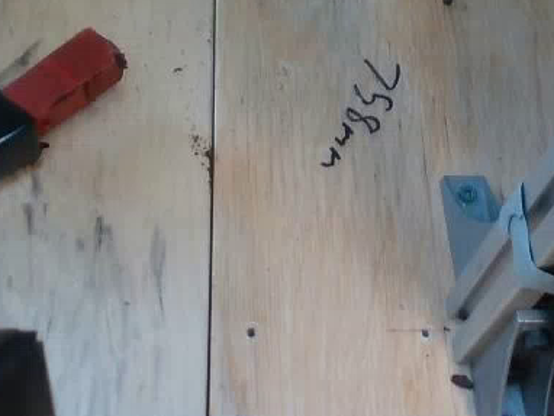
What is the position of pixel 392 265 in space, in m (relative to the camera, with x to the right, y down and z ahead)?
(0.048, 0.024, 0.361)

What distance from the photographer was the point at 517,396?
331 millimetres

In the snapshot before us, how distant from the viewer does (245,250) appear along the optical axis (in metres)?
0.358

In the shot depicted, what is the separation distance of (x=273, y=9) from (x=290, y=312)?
0.157 metres

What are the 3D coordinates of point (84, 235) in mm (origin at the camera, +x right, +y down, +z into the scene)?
(-75, 11, 354)

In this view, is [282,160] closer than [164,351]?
No

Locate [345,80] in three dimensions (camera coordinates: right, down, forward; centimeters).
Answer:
(3.2, -6.0, 40.7)

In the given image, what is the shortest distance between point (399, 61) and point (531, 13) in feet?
0.267

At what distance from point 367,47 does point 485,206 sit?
0.100m

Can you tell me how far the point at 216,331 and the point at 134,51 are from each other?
0.139 meters

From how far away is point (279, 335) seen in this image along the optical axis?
0.342 metres

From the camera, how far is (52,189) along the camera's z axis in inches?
14.27

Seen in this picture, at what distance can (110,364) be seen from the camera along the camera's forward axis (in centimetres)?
33.0

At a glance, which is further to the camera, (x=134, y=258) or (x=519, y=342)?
(x=134, y=258)

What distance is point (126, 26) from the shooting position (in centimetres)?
40.8

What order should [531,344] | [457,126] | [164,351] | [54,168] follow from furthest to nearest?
[457,126] → [54,168] → [164,351] → [531,344]

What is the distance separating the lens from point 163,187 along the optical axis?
368 mm

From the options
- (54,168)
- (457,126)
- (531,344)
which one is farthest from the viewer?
(457,126)

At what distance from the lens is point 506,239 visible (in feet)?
0.941

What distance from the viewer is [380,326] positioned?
347mm

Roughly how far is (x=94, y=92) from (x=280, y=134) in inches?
3.15

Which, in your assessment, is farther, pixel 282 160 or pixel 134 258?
pixel 282 160

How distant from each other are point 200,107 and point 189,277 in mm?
82
